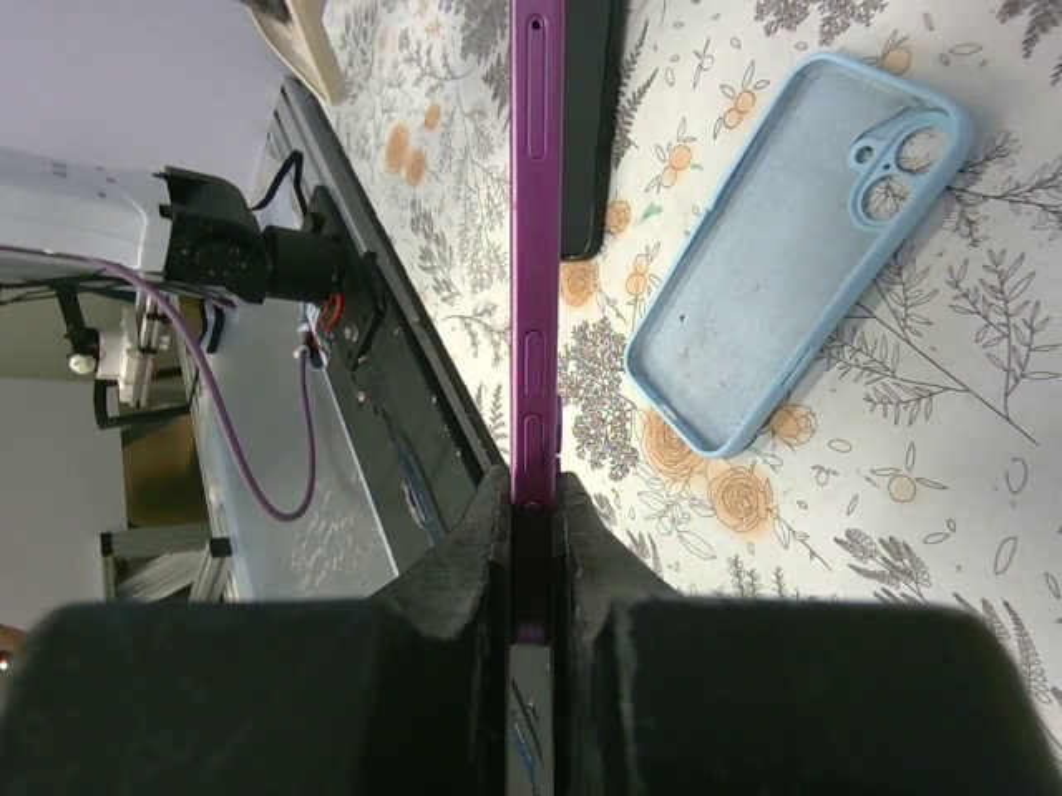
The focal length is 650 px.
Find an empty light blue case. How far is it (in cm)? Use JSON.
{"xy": [797, 249], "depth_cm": 25.2}
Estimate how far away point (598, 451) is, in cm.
33.4
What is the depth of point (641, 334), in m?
0.308
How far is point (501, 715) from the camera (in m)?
0.103
